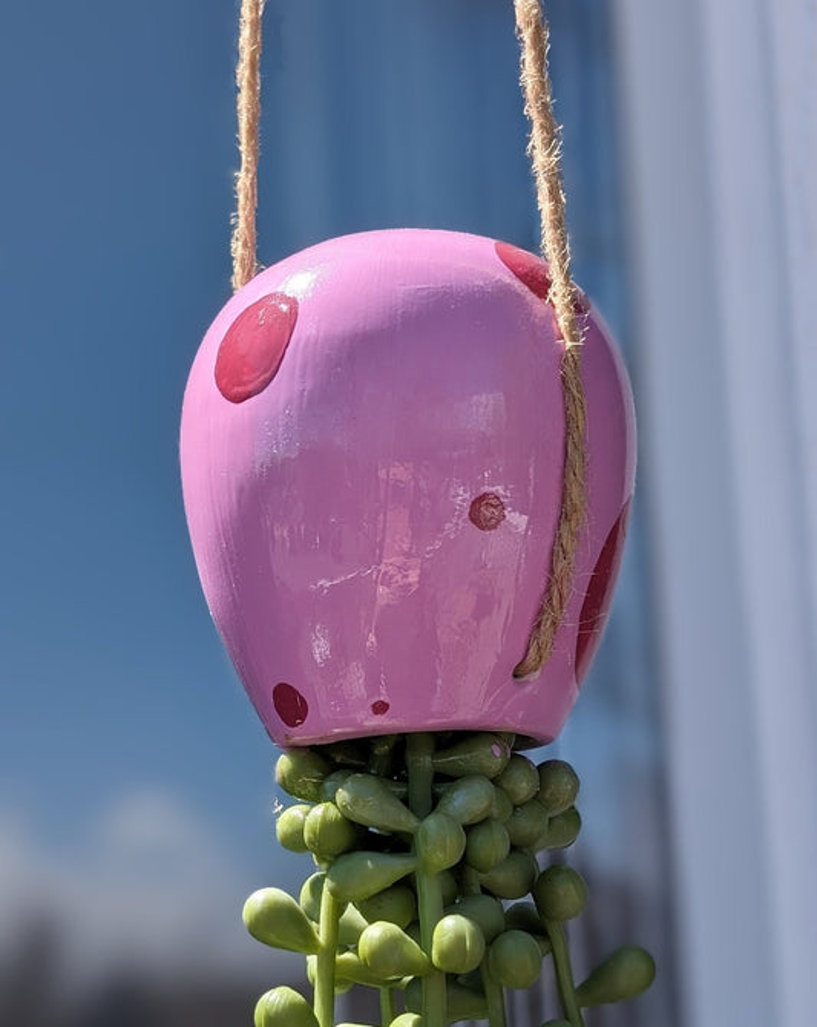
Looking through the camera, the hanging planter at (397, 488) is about 0.363 m away.
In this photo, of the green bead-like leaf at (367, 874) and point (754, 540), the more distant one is point (754, 540).
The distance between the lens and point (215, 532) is 0.381 m.
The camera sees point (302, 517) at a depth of 0.367 m.
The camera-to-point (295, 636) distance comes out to 0.371 m.
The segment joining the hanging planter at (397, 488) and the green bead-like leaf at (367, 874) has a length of 0.055 m.
